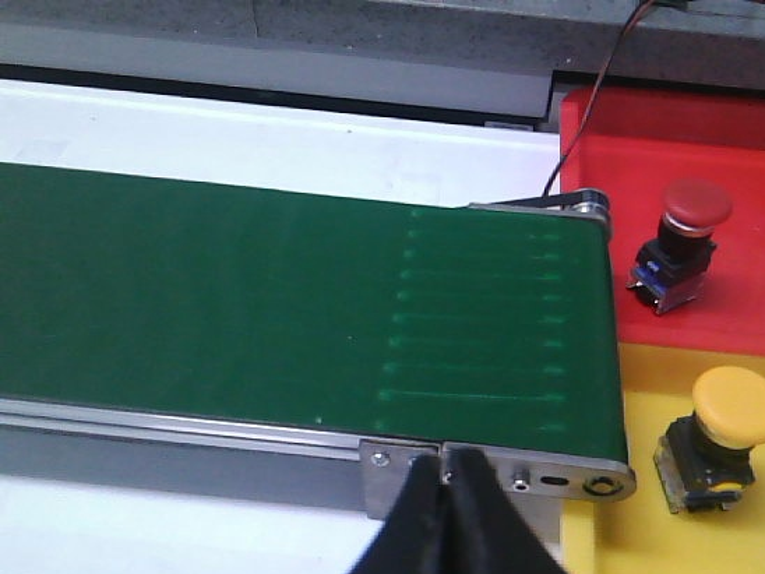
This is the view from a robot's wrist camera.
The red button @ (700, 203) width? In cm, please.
3.5
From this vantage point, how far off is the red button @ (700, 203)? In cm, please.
36.8
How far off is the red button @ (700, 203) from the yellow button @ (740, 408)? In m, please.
0.130
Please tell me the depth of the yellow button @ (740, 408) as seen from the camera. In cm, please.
28.5
